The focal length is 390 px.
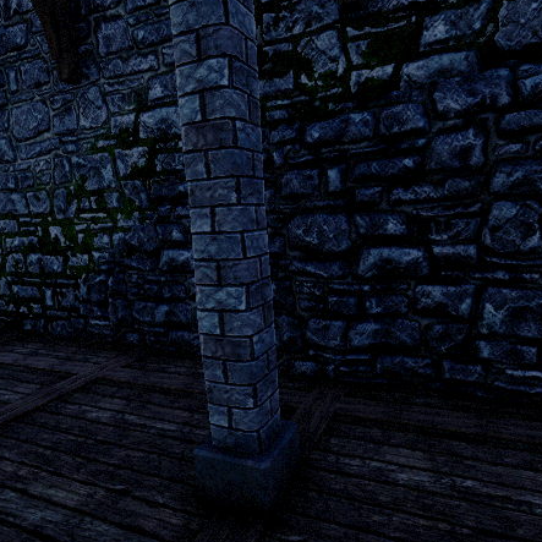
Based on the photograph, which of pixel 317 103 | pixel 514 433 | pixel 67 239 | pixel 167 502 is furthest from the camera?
pixel 67 239

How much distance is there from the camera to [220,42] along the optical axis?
2.10 meters

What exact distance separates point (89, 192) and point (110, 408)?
356cm

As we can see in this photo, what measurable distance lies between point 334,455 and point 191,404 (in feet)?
5.52

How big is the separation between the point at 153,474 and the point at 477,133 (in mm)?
3954

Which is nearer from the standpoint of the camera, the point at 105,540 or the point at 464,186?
the point at 105,540

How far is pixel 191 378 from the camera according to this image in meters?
4.60

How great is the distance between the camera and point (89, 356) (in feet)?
19.0

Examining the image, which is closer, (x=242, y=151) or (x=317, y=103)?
(x=242, y=151)

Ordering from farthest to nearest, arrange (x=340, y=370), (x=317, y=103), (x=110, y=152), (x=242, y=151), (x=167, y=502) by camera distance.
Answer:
(x=110, y=152) → (x=317, y=103) → (x=340, y=370) → (x=167, y=502) → (x=242, y=151)

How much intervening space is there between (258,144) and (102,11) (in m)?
4.79

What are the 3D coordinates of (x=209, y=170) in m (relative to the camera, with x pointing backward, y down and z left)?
(-2.24, -0.56, 0.33)

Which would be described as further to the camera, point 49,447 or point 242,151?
point 49,447

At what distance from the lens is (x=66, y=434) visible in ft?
11.9

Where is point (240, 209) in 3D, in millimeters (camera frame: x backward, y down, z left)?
(-2236, -341, 164)

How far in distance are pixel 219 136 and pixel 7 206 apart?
6567 millimetres

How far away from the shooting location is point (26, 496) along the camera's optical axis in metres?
2.82

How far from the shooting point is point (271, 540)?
2216mm

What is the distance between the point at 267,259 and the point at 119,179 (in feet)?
14.0

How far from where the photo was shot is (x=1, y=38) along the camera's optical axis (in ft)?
21.5

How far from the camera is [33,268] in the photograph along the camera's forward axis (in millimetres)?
7123

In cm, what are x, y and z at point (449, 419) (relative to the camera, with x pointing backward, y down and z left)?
(-326, 128, -155)

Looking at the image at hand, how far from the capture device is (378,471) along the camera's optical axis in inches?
107
